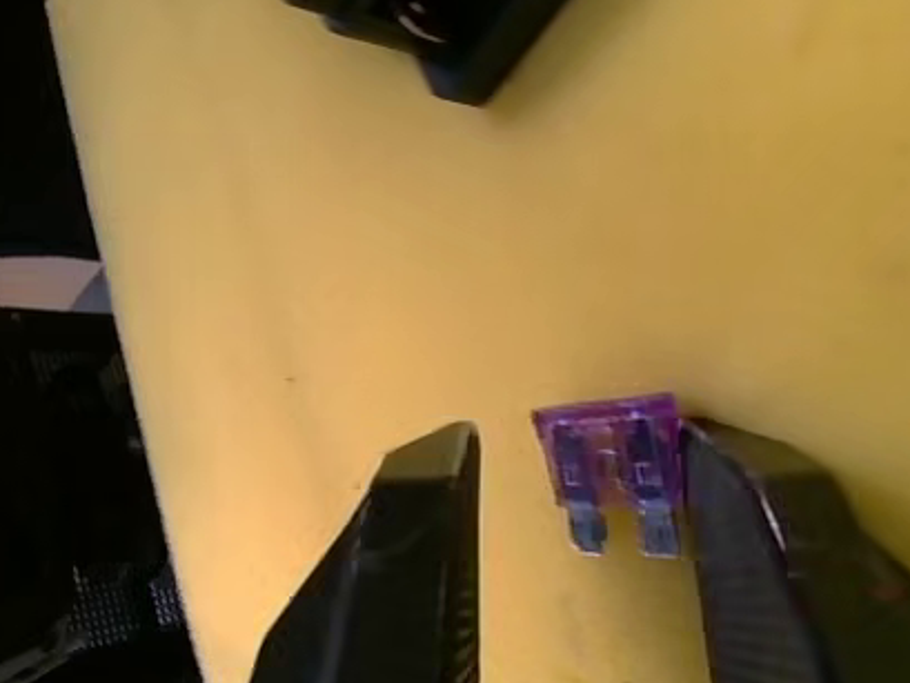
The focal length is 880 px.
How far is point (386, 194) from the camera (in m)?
0.130
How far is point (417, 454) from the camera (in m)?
0.088
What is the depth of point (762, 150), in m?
0.088
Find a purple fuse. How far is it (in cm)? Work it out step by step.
Location: (615, 463)
Opposite edges: (554, 486), (680, 474)
Size in pixels = √((680 − 554)² + (486 − 474)²) = 127 px
Real size ≈ 1.5 cm
Distance from the camera = focal length × real size ÷ size in pixels = 880 × 1.5 ÷ 127 = 10.4 cm
